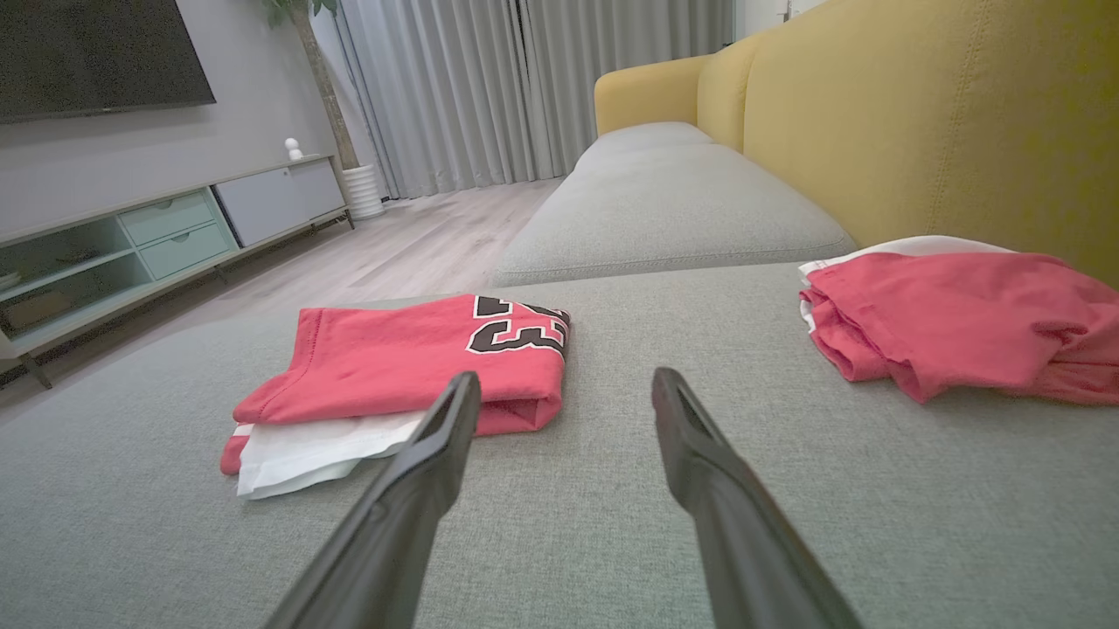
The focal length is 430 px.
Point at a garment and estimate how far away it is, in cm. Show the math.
Location: (378, 359)
Edge pixels: (250, 394), (565, 348)
Size in pixels = sqrt((565 - 250)**2 + (394 - 348)**2) = 318 px
Physical size ~ 20.2 cm
Distance from the camera = focal length * physical size / size in pixels = 430 * 20.2 / 318 = 27.3 cm
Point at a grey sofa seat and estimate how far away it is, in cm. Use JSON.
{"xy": [946, 496], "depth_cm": 17.9}
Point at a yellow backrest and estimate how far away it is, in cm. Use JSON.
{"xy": [930, 106], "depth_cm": 48.4}
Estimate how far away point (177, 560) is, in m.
0.216
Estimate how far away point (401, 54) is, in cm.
335.9
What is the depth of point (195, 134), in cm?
223.8
